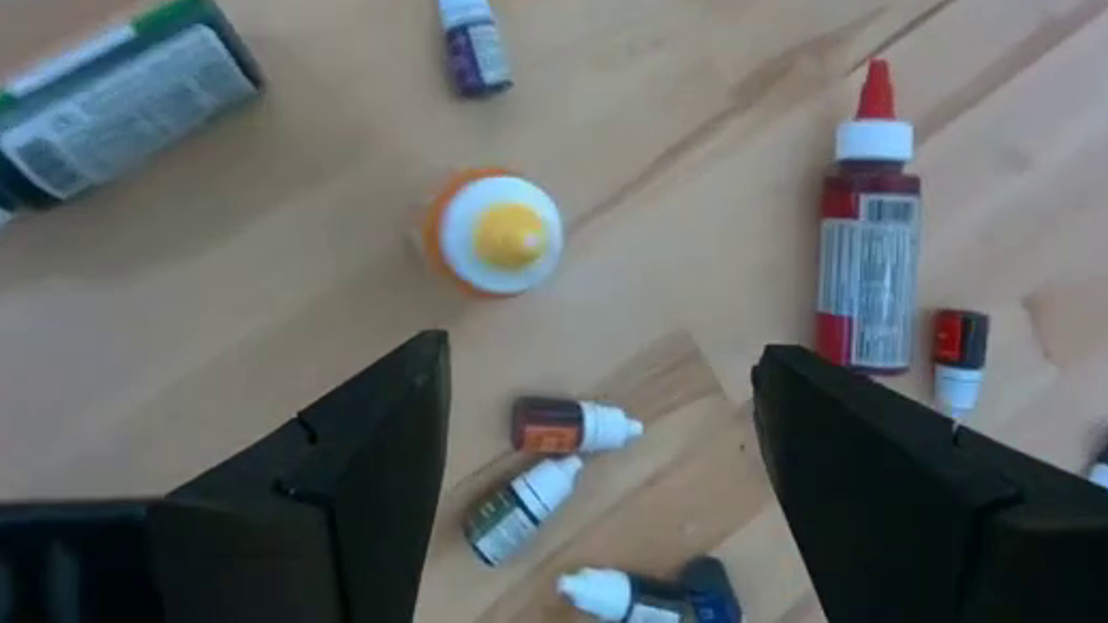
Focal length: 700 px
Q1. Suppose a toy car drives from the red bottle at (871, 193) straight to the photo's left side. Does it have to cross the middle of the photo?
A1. yes

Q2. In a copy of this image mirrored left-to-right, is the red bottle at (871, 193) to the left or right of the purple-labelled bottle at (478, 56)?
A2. left

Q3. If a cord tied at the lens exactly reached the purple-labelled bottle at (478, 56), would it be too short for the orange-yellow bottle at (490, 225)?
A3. no

